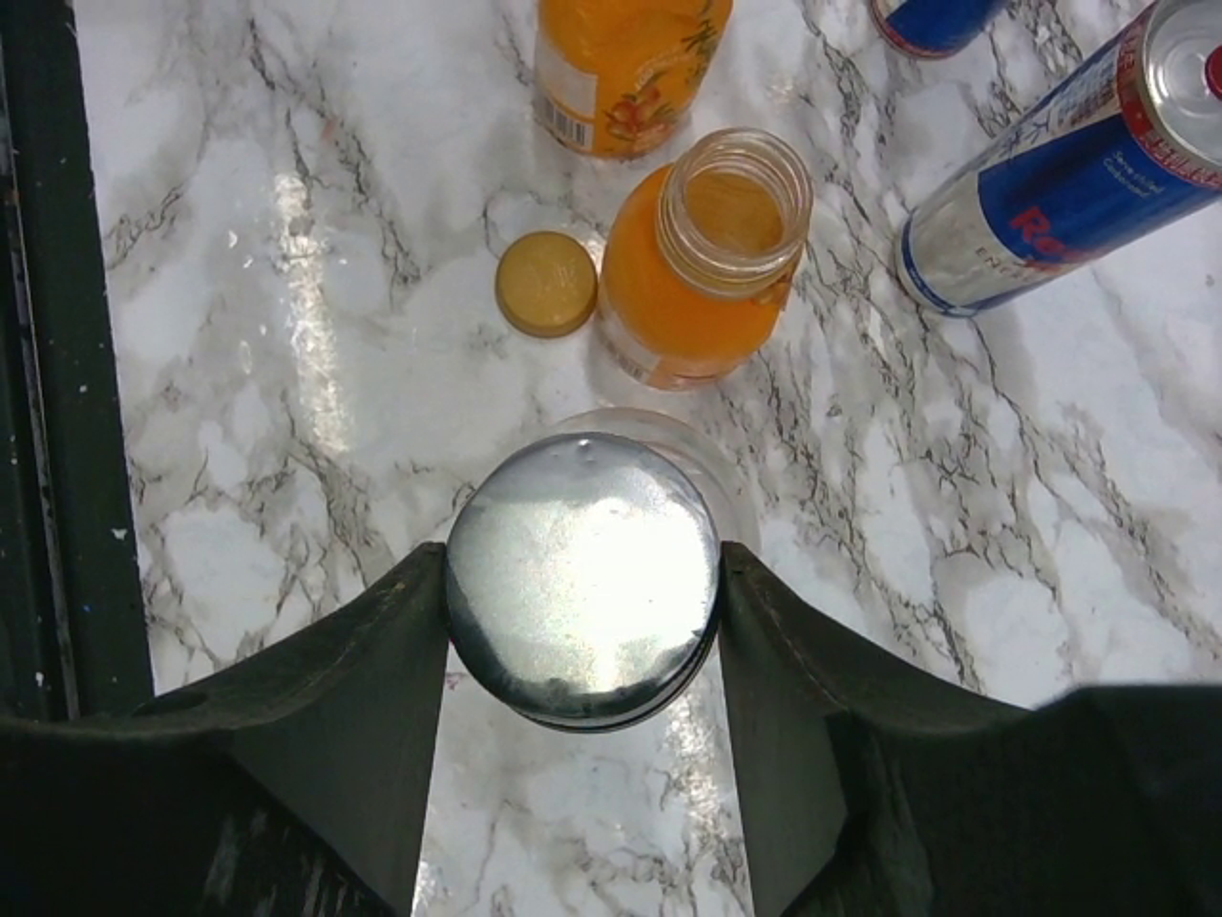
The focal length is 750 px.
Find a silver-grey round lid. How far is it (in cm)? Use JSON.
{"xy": [583, 553], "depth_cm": 13.2}
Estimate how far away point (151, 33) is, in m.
0.29
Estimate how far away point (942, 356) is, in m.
0.31
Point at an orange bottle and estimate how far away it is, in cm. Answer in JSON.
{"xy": [621, 65], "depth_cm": 24.4}
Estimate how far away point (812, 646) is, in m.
0.09
